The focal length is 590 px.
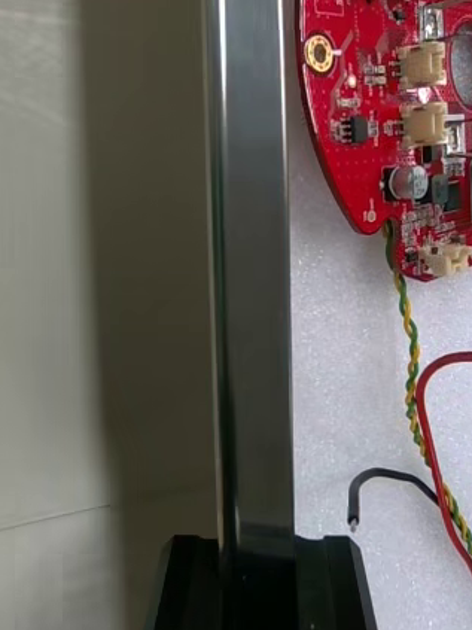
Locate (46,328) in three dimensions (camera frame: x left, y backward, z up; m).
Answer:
(0.035, -0.113, -0.002)

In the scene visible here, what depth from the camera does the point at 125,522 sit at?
12.8cm

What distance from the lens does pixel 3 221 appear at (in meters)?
0.105

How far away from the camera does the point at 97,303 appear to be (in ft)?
0.381

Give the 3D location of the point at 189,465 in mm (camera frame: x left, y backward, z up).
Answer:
(10, -133, -33)

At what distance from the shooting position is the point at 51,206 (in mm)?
109

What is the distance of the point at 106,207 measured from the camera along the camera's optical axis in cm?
11.3

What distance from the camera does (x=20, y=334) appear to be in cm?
11.0

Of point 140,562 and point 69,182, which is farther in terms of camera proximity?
point 140,562

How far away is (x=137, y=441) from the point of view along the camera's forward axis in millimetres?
126

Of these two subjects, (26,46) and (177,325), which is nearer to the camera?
(26,46)

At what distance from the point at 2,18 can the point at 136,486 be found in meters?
0.094

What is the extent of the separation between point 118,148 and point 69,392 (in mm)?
48

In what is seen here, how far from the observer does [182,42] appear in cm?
11.4

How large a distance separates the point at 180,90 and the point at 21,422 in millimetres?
71

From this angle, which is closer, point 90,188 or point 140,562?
point 90,188

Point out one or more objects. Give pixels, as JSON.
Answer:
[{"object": "circuit board", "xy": [426, 45]}]
